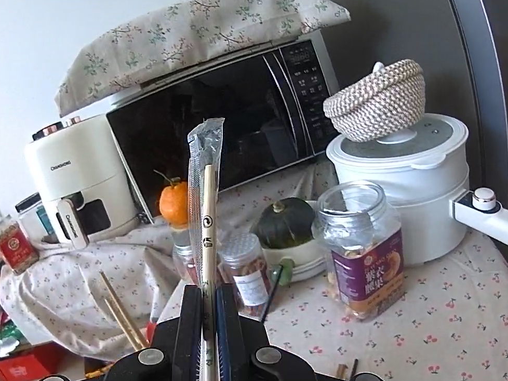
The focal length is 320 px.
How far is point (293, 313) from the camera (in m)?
0.443
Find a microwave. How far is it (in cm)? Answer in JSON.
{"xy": [270, 94], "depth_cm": 59.0}
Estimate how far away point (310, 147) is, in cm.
63.5
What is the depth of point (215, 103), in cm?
59.2
